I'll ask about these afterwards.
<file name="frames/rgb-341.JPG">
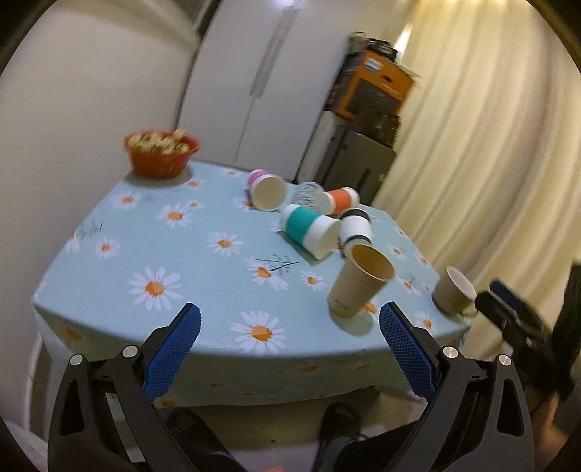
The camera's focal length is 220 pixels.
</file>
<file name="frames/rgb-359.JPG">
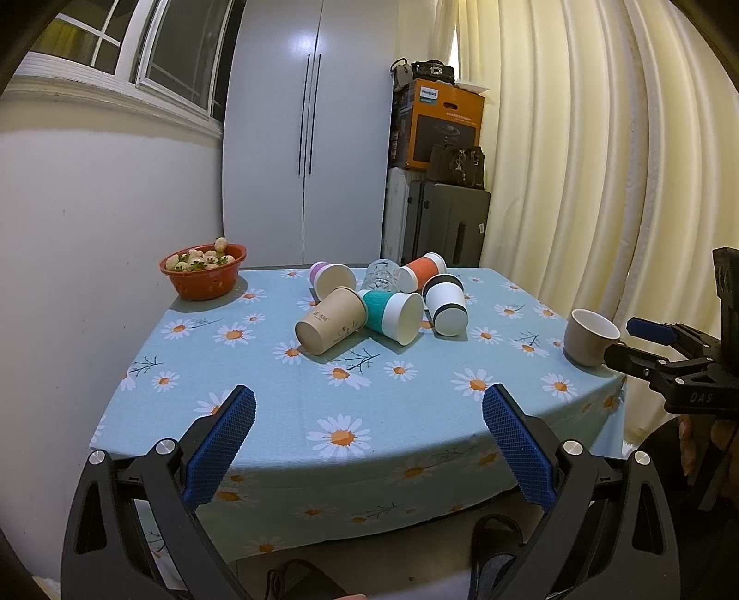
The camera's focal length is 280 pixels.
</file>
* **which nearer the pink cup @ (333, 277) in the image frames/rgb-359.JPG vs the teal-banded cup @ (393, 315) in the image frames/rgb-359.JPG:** The teal-banded cup.
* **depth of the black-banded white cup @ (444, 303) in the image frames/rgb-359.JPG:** 16.7 inches.
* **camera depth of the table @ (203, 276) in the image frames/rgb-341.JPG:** 10.5 inches.
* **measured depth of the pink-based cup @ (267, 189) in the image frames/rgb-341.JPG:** 17.0 inches.
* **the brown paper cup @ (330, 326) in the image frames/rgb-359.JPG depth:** 14.2 inches.
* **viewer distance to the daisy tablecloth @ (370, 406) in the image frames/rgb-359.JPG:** 11.7 inches.
